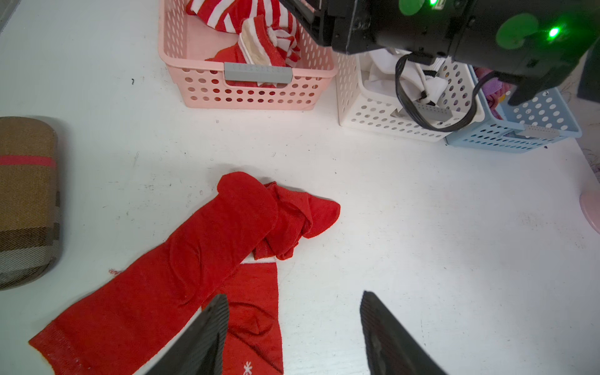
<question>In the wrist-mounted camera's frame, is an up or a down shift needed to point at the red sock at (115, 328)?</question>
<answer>Down</answer>
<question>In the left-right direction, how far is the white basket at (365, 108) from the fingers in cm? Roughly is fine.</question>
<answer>Right: 10 cm</answer>
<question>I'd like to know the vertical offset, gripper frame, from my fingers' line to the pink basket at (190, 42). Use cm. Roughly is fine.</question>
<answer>Up: 13 cm</answer>
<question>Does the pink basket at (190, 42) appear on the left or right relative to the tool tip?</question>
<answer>Left</answer>
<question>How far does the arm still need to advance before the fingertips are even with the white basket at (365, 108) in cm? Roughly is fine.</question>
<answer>About 26 cm</answer>
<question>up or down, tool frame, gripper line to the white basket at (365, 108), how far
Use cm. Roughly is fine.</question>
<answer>Up: 4 cm</answer>
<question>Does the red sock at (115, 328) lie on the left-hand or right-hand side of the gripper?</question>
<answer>Left</answer>
